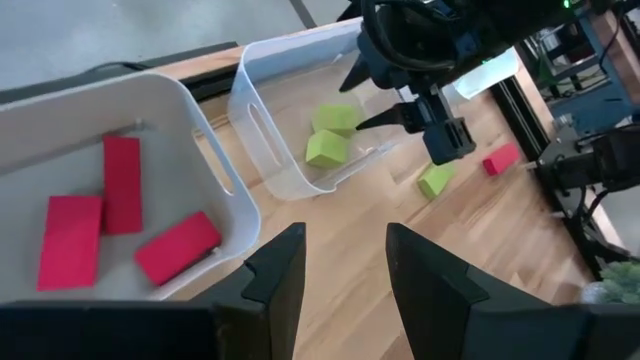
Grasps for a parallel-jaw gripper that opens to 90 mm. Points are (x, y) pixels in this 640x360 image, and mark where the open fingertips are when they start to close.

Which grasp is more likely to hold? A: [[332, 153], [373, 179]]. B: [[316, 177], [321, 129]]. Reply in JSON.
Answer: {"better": "B", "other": "finger_hits_object"}

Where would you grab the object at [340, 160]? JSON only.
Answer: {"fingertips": [[292, 141], [348, 171]]}

